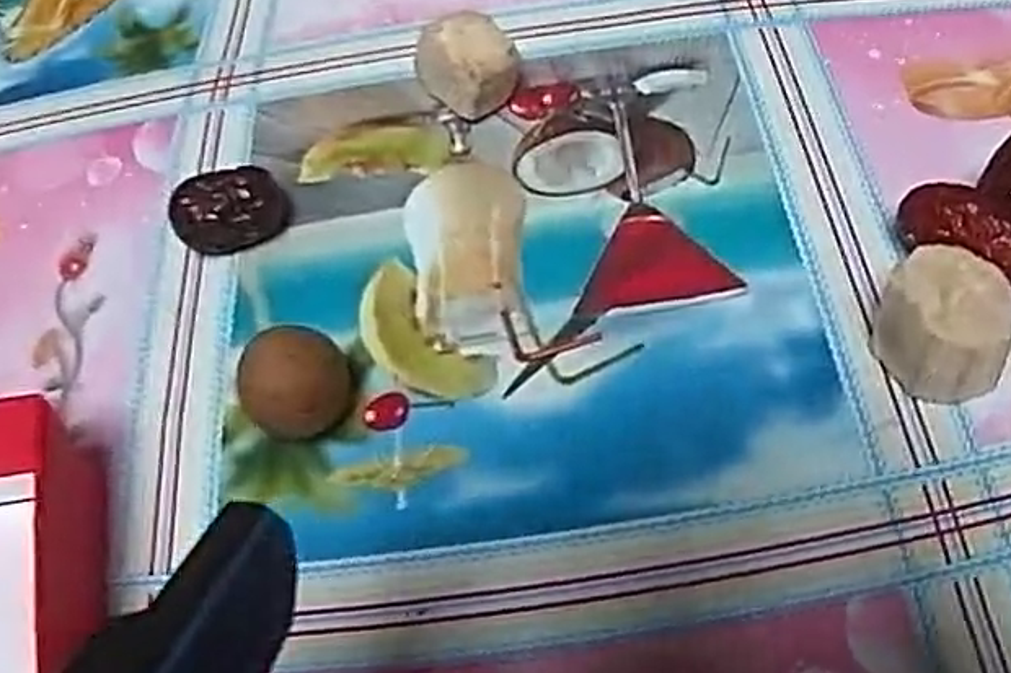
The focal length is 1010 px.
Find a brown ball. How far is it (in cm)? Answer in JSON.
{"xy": [297, 383], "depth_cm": 17.3}
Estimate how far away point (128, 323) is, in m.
0.201
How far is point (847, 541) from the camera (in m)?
0.169
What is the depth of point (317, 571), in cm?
16.6
